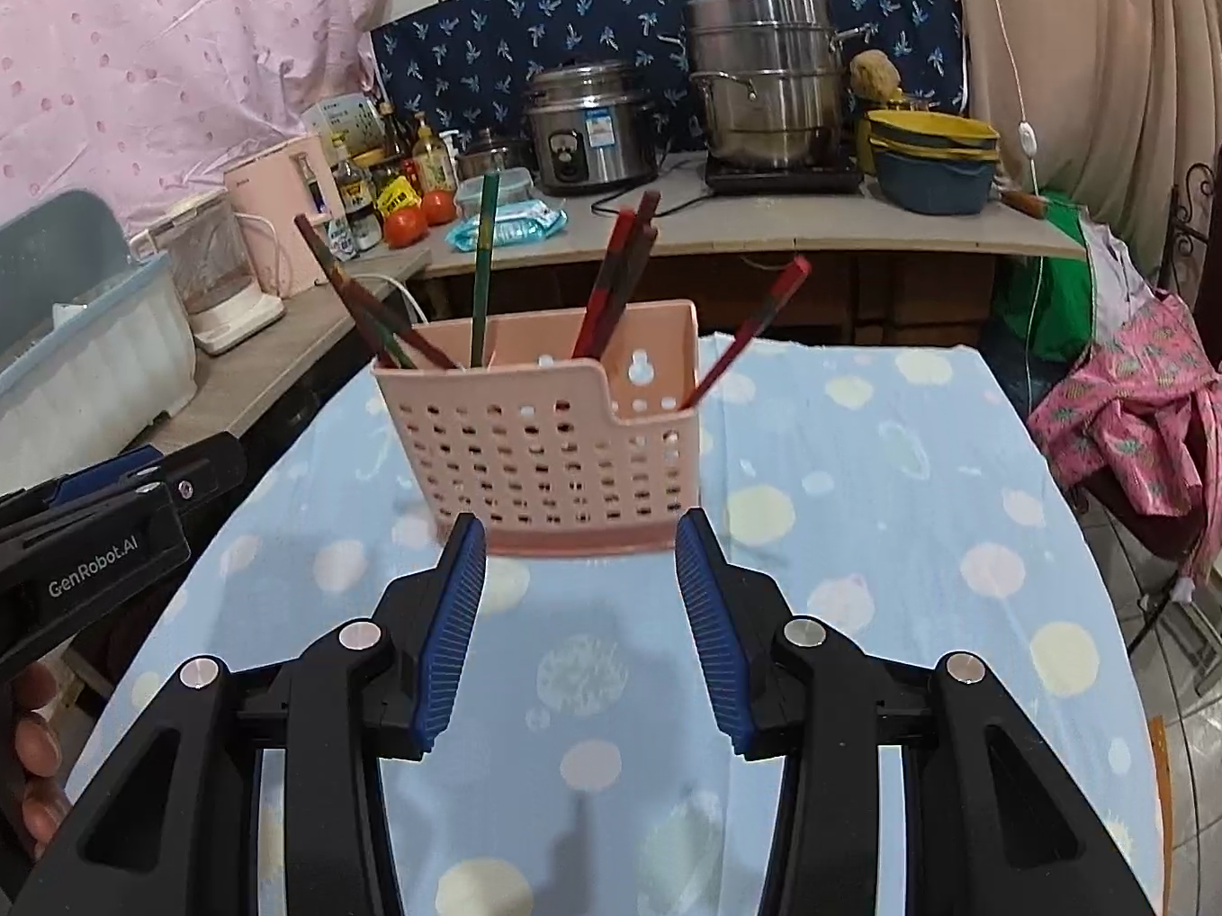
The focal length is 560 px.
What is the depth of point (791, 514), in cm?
35.6
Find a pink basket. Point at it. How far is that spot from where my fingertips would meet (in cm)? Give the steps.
Where the fingertips would meet: at (585, 544), depth ≈ 12.9 cm
Pink basket: at (574, 458), depth ≈ 32.0 cm
Ahead = object depth − fingertip depth = 32.0 − 12.9 = 19.1 cm
Right of the fingertips ≈ -0.5 cm
Down from the fingertips ≈ 0.2 cm
Total distance = √(ahead² + right² + down²) = √(19.1² + (-0.5)² + 0.2²) = 19.1 cm
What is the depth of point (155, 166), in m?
0.689
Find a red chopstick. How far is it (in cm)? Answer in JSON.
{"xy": [799, 266], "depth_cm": 21.7}
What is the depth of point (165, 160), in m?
0.708
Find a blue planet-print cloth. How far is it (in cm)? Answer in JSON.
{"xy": [584, 811], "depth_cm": 21.4}
